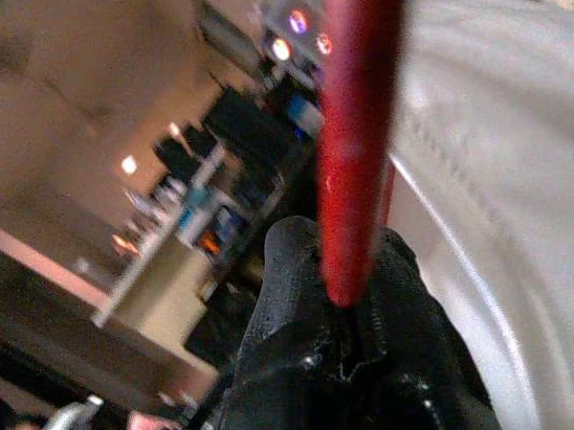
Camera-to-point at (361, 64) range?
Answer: approximately 0.073 metres
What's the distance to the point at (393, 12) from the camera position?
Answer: approximately 0.069 metres
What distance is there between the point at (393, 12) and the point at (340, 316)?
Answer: approximately 0.051 metres
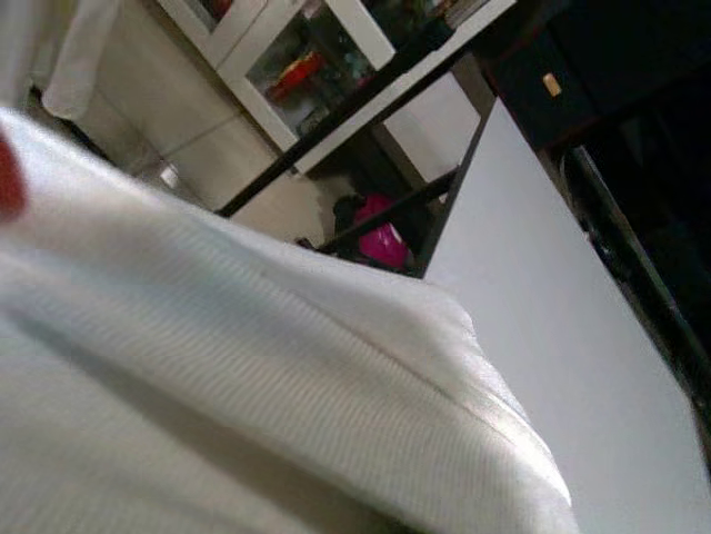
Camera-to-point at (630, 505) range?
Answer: approximately 0.464 metres
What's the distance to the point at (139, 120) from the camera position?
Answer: approximately 1.028 metres
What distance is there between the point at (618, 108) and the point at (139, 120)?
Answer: approximately 1.057 metres
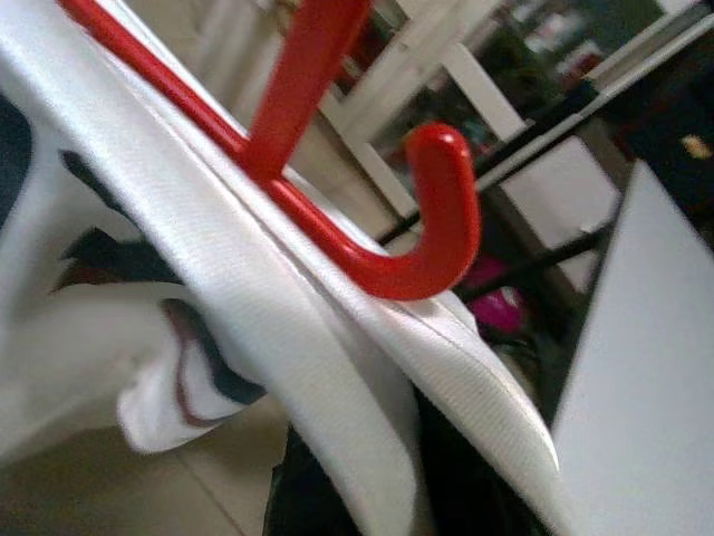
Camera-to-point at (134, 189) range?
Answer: approximately 0.065 metres
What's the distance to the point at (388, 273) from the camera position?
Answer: approximately 0.067 metres
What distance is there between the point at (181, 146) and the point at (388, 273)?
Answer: approximately 0.040 metres
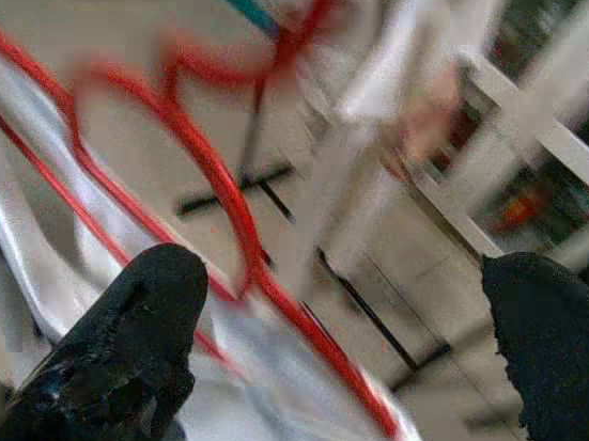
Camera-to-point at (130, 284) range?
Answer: approximately 0.077 metres
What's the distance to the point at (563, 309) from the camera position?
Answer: approximately 0.073 metres
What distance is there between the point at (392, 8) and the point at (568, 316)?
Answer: approximately 0.617 metres
